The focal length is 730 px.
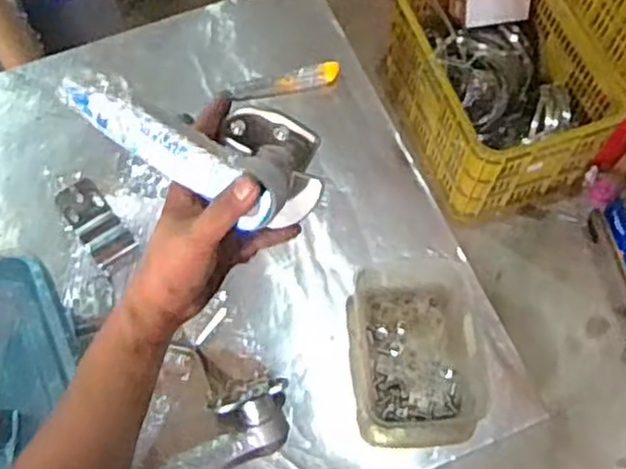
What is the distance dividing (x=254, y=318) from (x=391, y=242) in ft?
0.679

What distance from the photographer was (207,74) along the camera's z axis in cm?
107.1

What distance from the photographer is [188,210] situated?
1.764 ft

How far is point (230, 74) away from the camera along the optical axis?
1071 millimetres

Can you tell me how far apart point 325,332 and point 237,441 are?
18.0 centimetres

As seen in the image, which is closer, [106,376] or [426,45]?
[106,376]

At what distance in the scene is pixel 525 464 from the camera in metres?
1.565

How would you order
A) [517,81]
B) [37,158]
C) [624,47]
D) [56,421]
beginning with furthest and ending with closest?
1. [517,81]
2. [624,47]
3. [37,158]
4. [56,421]

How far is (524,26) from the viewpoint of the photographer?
181.3cm

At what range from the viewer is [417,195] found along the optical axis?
997mm

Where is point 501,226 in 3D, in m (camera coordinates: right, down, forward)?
(0.454, -0.019, 1.778)

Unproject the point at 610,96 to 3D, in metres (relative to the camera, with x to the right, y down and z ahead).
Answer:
(0.653, -0.302, 1.624)

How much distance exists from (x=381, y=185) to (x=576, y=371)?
92.2 centimetres

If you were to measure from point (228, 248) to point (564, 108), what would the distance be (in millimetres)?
1329

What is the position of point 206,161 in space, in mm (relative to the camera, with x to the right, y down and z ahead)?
(-75, -52, 516)

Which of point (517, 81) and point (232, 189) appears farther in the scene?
point (517, 81)

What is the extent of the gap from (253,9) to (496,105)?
83.6 centimetres

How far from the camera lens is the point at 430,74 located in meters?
1.655

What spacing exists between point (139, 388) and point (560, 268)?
1.392 metres

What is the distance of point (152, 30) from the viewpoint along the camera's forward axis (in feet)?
3.672

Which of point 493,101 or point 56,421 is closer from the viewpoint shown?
point 56,421

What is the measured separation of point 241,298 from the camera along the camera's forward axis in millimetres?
921

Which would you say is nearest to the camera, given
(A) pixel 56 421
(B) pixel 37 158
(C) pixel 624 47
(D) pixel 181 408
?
(A) pixel 56 421
